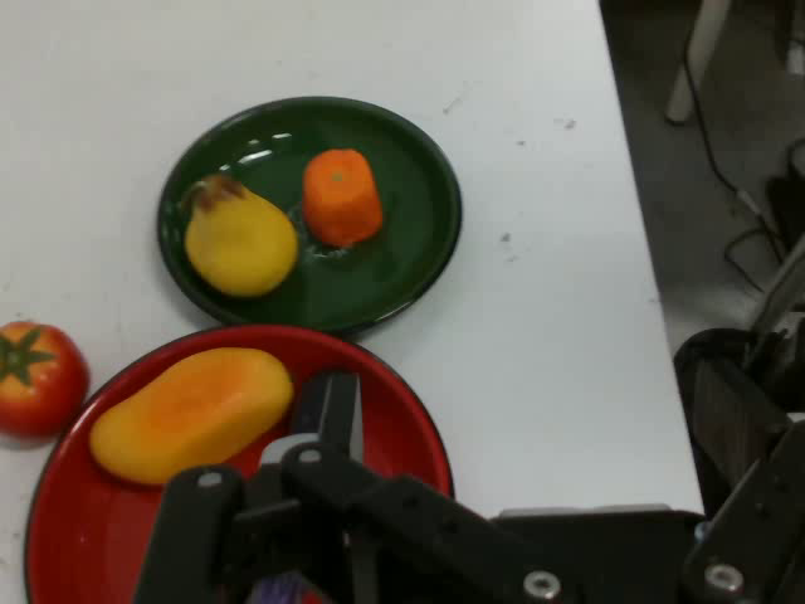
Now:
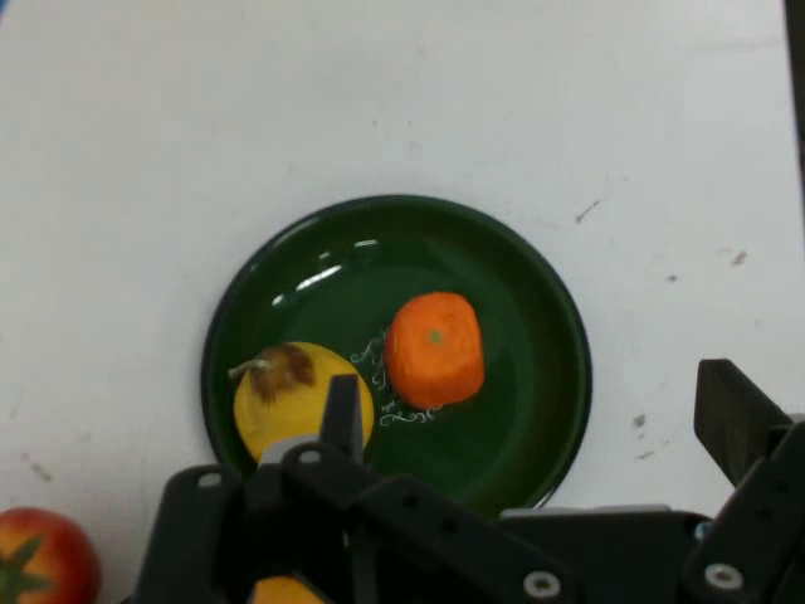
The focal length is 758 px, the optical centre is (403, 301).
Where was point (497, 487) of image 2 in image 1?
[399, 289]
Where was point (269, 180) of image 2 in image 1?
[202, 108]
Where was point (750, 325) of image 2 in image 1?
[581, 166]
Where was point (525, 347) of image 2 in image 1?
[412, 195]
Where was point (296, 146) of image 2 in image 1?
[221, 84]
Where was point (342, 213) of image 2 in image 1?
[261, 114]
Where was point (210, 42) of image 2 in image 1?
[146, 20]
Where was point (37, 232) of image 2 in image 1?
[15, 161]
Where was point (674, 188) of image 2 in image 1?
[518, 84]
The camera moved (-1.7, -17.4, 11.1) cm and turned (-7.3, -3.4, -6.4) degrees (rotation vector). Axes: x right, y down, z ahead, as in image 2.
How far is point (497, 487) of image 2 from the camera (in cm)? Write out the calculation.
In image 1: (399, 289)
Lens distortion: small
With the camera's turn undone = (399, 289) rotated by (7.3, 3.4, 6.4) degrees = (451, 194)
Parallax in y = 194 - 487 = -293 px
Pixels from centre = 194 - 301 = -107 px
Depth = (focal length · move down - pixels from centre · move ahead) / parallax = (758 · (-17.4) - (-107) · 11.1) / (-293) = (-13189.2 - (-1187.7)) / (-293) = -12001.5 / (-293) = 41.0 cm
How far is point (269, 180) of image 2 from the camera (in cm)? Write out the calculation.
In image 1: (202, 108)
Lens distortion: small
With the camera's turn undone = (202, 108) rotated by (7.3, 3.4, 6.4) degrees = (271, -15)
Parallax in y = -15 - 180 = -195 px
Pixels from centre = -15 - 301 = -316 px
Depth = (focal length · move down - pixels from centre · move ahead) / parallax = (758 · (-17.4) - (-316) · 11.1) / (-195) = (-13189.2 - (-3507.6)) / (-195) = -9681.6 / (-195) = 49.6 cm
